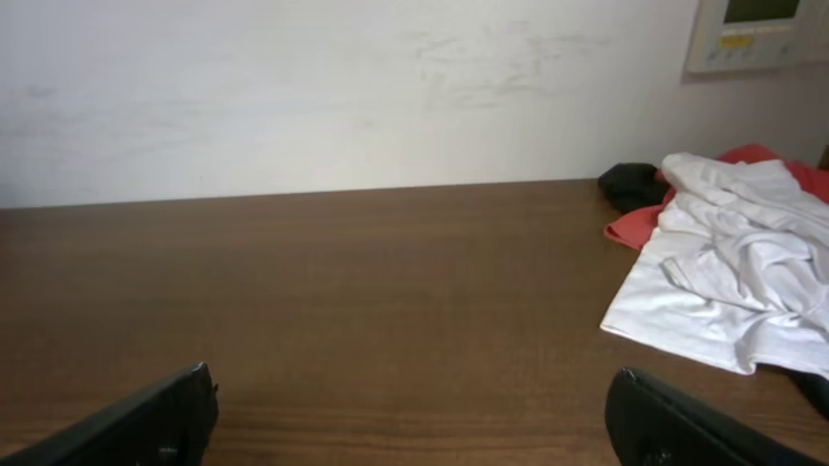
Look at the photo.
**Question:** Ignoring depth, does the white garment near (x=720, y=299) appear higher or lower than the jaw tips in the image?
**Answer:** Higher.

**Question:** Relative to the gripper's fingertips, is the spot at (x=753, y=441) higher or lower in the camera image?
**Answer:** Lower.

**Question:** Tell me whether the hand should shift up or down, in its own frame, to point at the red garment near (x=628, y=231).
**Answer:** Down.

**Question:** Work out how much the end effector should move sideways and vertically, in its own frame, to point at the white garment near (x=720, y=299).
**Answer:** 0.26 m to the right, 0.12 m down.

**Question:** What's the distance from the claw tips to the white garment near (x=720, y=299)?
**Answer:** About 0.36 m.

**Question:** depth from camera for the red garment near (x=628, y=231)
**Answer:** About 0.46 m.

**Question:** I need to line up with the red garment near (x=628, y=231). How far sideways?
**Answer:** 0.24 m to the right.

